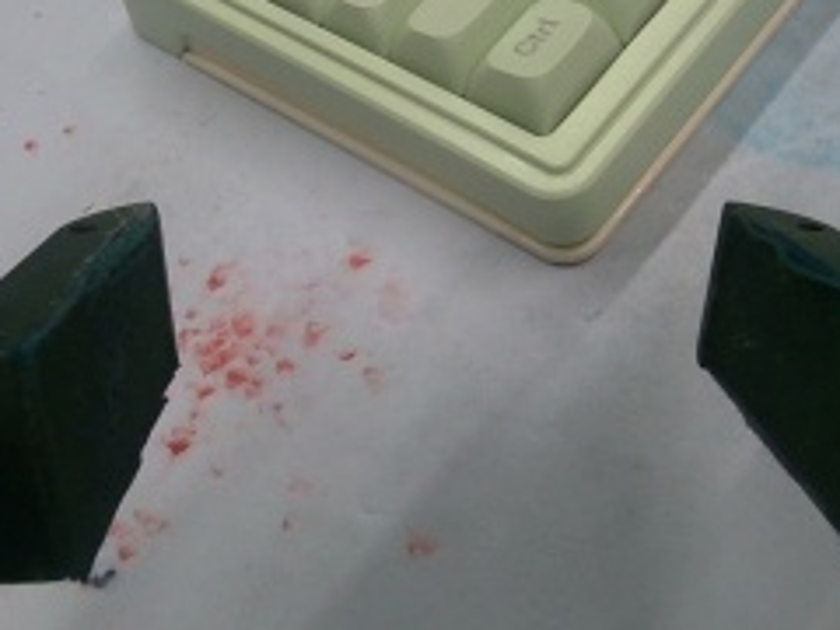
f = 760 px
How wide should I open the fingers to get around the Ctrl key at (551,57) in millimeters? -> Approximately 22 mm.
